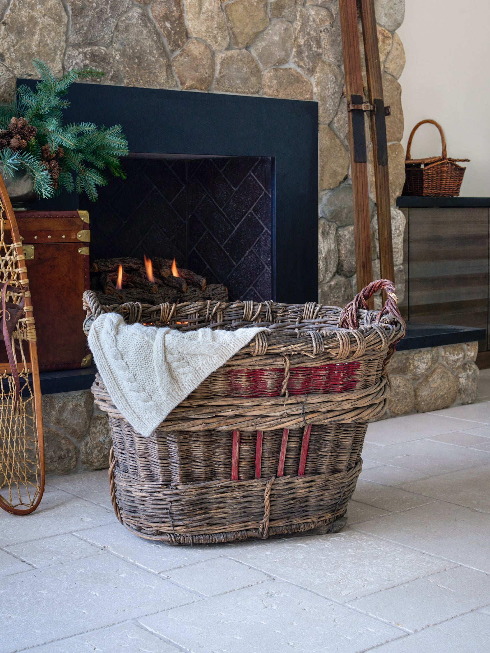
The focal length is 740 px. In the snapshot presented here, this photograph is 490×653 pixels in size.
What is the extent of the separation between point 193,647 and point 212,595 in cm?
20

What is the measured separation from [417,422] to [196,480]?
62.2 inches

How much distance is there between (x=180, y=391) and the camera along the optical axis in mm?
1641

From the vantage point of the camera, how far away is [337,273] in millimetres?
3387

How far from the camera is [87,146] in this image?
241 cm

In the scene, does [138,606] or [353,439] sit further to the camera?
[353,439]

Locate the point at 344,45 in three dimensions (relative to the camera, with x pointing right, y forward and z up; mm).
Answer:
(429, 3201, 1213)

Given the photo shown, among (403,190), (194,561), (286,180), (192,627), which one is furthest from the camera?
(403,190)

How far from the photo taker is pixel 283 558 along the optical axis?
5.66 feet

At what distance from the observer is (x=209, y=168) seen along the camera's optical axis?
133 inches

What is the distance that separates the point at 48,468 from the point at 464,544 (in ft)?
4.32

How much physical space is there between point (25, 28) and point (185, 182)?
1.15 meters

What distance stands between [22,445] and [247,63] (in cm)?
174

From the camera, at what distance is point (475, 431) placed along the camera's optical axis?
116 inches

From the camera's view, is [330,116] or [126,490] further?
[330,116]

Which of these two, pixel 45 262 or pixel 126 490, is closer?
pixel 126 490

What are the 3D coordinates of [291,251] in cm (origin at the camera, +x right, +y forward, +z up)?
(20, 318, 32)

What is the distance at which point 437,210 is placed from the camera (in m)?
3.73

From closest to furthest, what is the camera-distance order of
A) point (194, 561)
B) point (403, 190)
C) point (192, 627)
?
point (192, 627), point (194, 561), point (403, 190)

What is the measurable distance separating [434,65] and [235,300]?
1718mm

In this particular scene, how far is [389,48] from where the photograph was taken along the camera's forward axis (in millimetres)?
3463

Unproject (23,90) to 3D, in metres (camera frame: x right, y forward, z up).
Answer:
(-0.72, 2.43, 0.77)

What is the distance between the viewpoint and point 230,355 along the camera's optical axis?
164 centimetres
